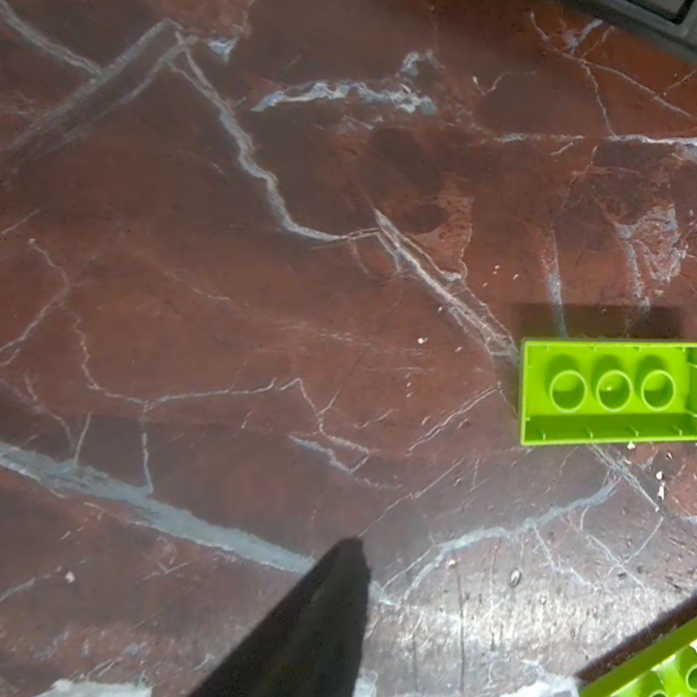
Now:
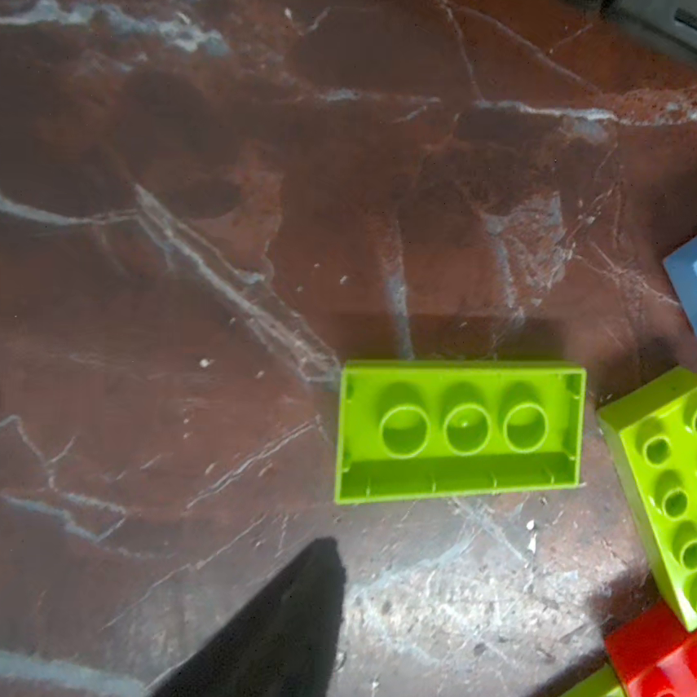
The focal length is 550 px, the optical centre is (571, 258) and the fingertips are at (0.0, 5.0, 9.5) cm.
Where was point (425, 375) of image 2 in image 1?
[581, 348]
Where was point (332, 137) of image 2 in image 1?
[506, 169]
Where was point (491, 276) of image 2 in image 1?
[624, 272]
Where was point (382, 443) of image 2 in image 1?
[552, 400]
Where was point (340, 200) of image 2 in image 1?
[513, 217]
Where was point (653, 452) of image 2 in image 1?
out of view
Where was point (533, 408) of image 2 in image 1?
[663, 374]
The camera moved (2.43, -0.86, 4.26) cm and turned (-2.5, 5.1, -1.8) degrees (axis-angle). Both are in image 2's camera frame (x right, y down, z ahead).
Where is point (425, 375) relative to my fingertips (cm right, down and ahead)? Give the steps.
In image 1: (581, 348)
Lens distortion: small
Without the rotation = (581, 348) rotated by (2.5, -5.1, 1.8) degrees = (530, 323)
Shift in x = 530 - 425 = 105 px
Pixels from centre = 530 - 571 = -41 px
Depth = (focal length · move right - pixels from centre · move ahead) / shift = (550 · 2.43 - (-41) · 4.26) / 105 = (1336.5 - (-174.66)) / 105 = 1511.16 / 105 = 14.4 cm
Right of the camera ≈ -3.8 cm
Down from the camera ≈ 2.9 cm
Offset = (right, down, depth) - fingertips = (-3.8, 2.9, 14.4) - (0.0, 5.0, 9.5) = (-3.8, -2.1, 4.9) cm
Between the fingers? no
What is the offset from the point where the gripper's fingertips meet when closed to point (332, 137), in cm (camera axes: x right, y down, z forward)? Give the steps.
In image 1: (506, 169)
Lens distortion: small
Without the rotation = (506, 169) rotated by (2.5, -5.1, 1.8) degrees = (458, 140)
Shift in x = 458 - 332 = 126 px
Pixels from centre = 458 - 571 = -113 px
Depth = (focal length · move right - pixels from centre · move ahead) / shift = (550 · 2.43 - (-113) · 4.26) / 126 = (1336.5 - (-481.38)) / 126 = 1817.88 / 126 = 14.4 cm
Right of the camera ≈ -6.3 cm
Down from the camera ≈ -3.0 cm
Offset = (right, down, depth) - fingertips = (-6.3, -3.0, 14.4) - (0.0, 5.0, 9.5) = (-6.3, -8.0, 4.9) cm
Between the fingers? no
